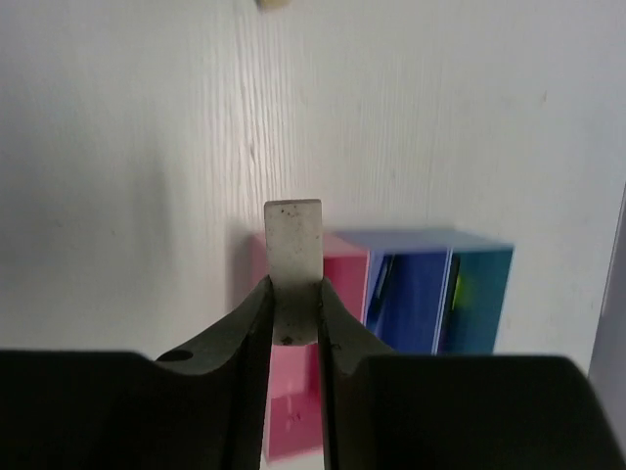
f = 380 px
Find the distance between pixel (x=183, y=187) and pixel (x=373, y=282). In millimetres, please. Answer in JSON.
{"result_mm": 195}
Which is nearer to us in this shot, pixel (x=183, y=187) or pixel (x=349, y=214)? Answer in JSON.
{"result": "pixel (x=183, y=187)"}
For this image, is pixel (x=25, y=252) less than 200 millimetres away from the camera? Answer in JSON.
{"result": false}
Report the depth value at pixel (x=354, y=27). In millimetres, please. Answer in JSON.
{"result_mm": 312}
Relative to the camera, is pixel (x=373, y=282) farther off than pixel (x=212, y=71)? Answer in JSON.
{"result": true}
